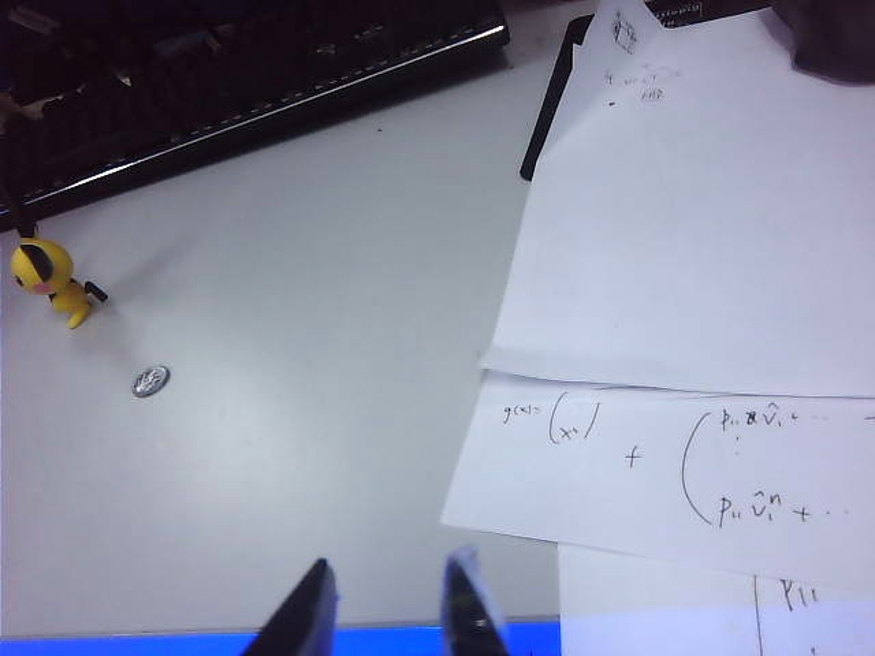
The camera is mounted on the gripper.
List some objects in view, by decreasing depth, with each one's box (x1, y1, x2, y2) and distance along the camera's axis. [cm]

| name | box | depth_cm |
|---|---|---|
| black keyboard | [0, 0, 509, 220] | 45.4 |
| yellow toy figurine | [11, 238, 108, 329] | 33.4 |
| silver coin | [133, 365, 170, 398] | 30.7 |
| white paper sheet | [484, 0, 875, 396] | 28.7 |
| white paper sheet | [443, 377, 875, 589] | 19.0 |
| white paper sheet | [559, 545, 875, 656] | 17.9 |

